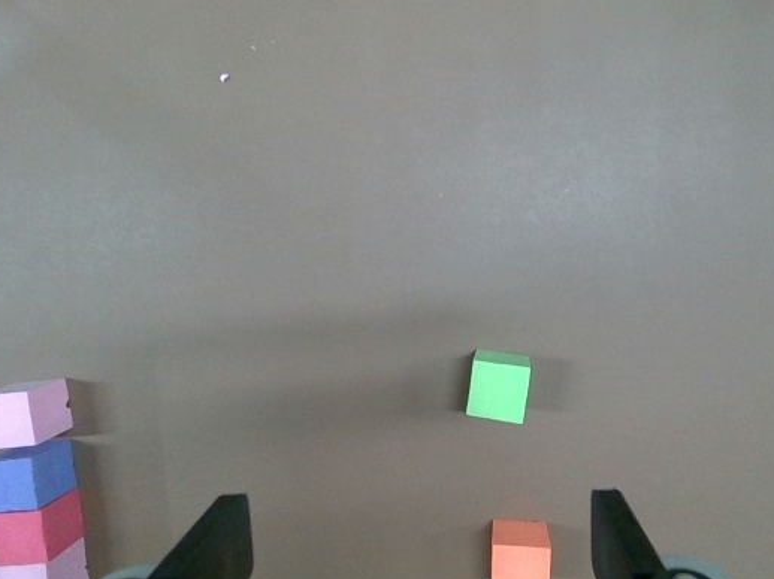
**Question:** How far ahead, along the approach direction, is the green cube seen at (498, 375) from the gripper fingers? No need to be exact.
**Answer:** 17 inches forward.

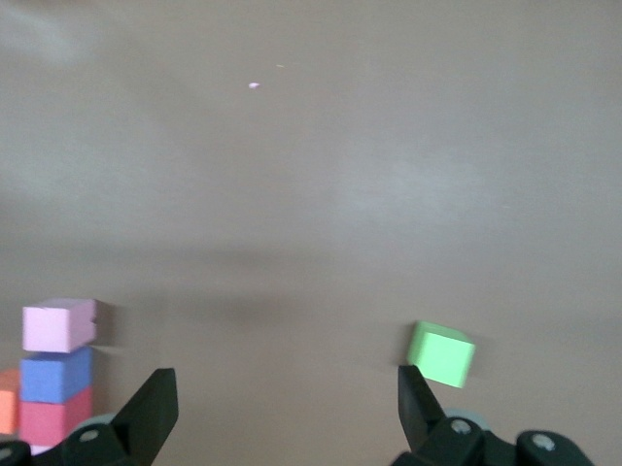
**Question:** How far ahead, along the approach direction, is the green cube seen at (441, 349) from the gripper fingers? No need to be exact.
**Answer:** 12 inches forward.

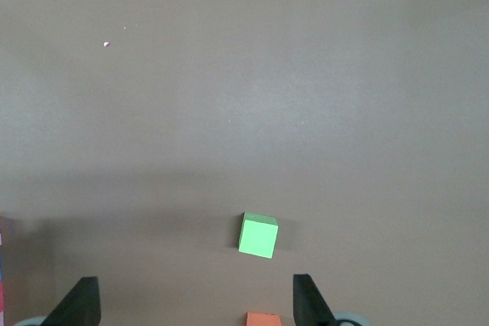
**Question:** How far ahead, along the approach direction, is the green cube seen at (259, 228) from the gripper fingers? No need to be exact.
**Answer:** 16 inches forward.

